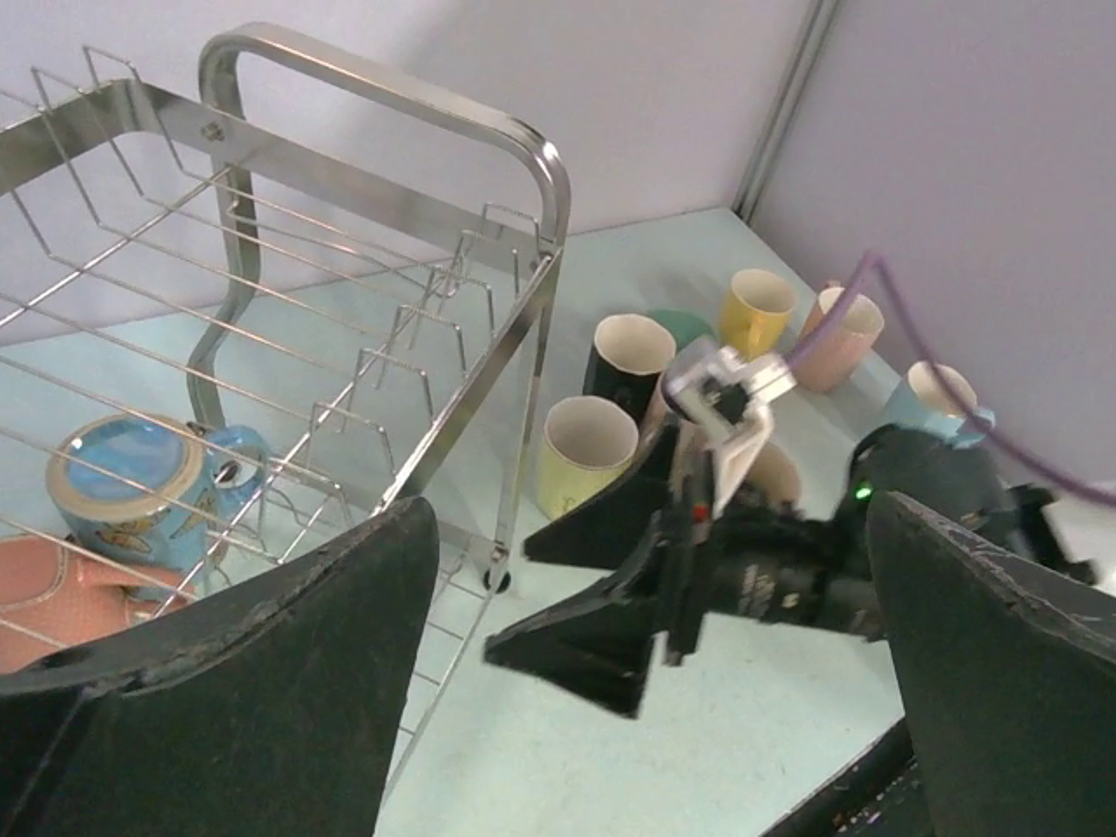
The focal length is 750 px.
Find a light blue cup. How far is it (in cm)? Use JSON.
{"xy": [926, 405], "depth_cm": 79.8}
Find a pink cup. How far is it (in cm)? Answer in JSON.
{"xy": [34, 583], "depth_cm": 42.1}
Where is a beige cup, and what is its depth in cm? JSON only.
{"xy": [588, 449], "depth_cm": 68.7}
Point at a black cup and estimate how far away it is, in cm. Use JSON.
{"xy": [633, 347], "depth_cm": 76.0}
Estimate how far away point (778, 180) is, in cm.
112.6
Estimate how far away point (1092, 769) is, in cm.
7.3
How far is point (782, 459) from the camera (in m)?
0.649
